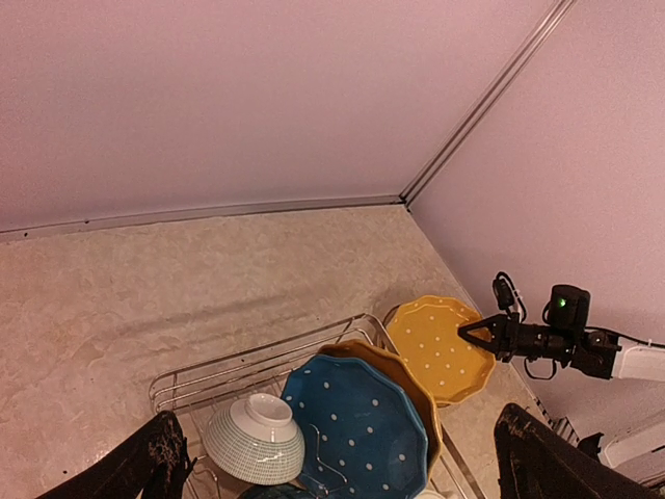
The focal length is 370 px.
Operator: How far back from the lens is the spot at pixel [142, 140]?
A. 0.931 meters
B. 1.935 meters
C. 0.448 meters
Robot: C
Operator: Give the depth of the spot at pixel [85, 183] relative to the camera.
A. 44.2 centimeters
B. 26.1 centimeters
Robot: A
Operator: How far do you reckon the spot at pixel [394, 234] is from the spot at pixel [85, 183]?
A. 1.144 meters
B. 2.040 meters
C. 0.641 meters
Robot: C
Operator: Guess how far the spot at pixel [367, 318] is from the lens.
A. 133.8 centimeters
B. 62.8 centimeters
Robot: B
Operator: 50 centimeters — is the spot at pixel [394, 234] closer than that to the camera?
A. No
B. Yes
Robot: A
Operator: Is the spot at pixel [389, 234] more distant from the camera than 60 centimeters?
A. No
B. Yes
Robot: B
